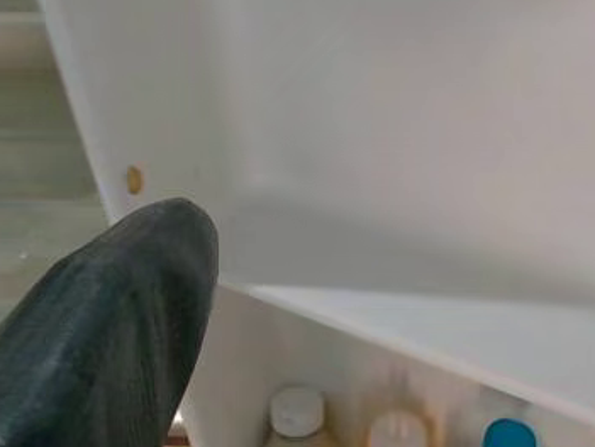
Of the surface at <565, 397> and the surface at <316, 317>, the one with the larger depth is the surface at <316, 317>.
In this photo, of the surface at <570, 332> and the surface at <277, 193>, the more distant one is the surface at <277, 193>.
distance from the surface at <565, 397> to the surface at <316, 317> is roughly 12.1 cm
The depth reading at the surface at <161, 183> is 35.3 cm.
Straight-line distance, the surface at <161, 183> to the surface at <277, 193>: 6.1 cm.
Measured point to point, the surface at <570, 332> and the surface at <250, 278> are 15.8 cm apart.
